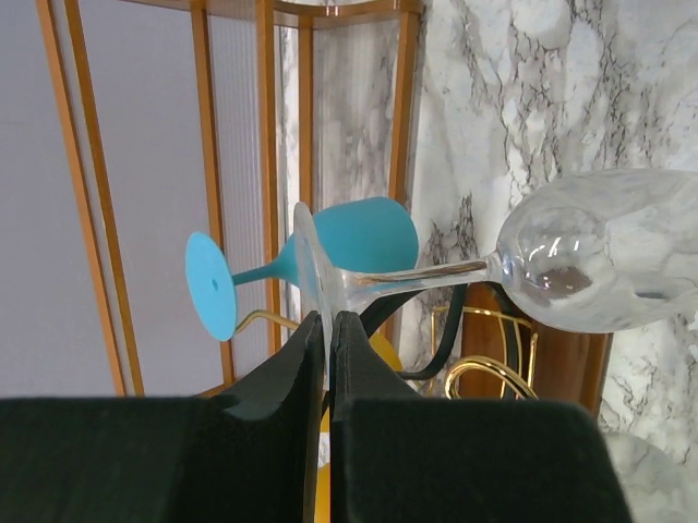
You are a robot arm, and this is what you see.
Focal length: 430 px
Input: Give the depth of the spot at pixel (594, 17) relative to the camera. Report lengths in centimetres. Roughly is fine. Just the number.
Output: 31
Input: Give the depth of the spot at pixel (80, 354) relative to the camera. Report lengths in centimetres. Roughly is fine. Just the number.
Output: 57
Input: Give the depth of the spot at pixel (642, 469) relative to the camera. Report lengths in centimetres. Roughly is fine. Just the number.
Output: 35
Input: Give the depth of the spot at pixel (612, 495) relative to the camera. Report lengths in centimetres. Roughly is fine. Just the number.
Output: 3
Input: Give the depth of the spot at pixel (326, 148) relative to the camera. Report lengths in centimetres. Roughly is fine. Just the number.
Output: 57
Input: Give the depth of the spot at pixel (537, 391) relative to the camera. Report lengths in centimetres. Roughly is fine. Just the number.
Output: 40
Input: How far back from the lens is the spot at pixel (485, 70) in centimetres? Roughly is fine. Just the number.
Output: 38
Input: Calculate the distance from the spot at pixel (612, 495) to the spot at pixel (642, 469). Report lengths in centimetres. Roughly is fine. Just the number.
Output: 42
